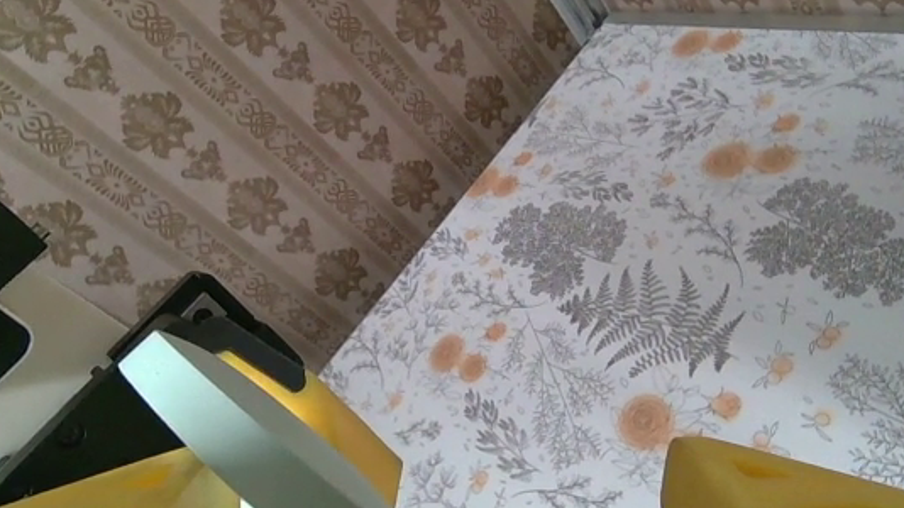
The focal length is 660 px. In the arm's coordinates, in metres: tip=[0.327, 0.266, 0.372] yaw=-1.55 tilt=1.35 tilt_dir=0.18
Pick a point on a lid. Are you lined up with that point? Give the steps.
Lid: at (261, 468)
Going straight down, the gripper lands: below the picture
Error right in the picture ≈ -0.015 m
Error up in the picture ≈ -0.004 m
Picture right, in the arm's axes = (cos(yaw), sin(yaw)) = (cos(-1.55), sin(-1.55)) = (0.021, -1.000)
Picture up, in the arm's axes = (-sin(yaw), cos(yaw)) = (1.000, 0.021)
Move = error right × picture right + error up × picture up = -0.015 × (0.021, -1.000) + (-0.004) × (1.000, 0.021) = (-0.004, 0.015) m
New position = tip + move = (0.327, 0.266) + (-0.004, 0.015) = (0.323, 0.281) m
Length of the move = √((-0.004)² + 0.015²) = 0.016 m
Lined up (within 0.02 m)? 0.016 < 0.02, so yes
